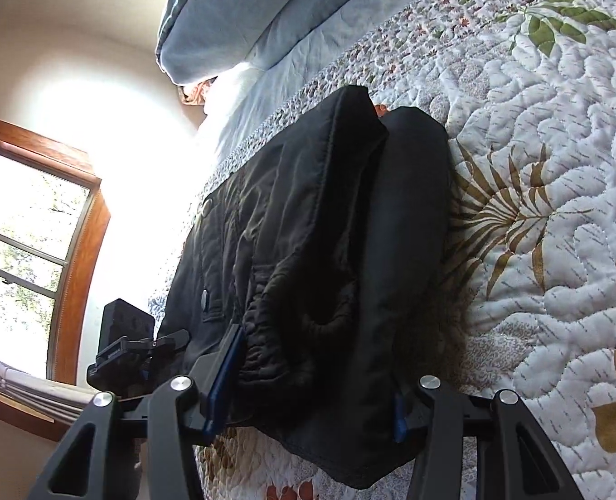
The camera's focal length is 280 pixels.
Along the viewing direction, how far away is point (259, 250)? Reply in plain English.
Around 0.122 m.
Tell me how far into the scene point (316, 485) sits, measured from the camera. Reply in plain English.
Around 0.135 m.
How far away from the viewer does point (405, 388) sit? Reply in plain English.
Its depth is about 0.078 m.
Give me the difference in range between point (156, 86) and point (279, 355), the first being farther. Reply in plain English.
Close to 1.392 m.
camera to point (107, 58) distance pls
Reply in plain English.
About 1.246 m.
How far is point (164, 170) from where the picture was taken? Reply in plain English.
Close to 1.491 m.
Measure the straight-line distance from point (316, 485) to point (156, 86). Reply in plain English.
Around 2.163 m.
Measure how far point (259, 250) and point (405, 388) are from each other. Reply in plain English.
0.082 m
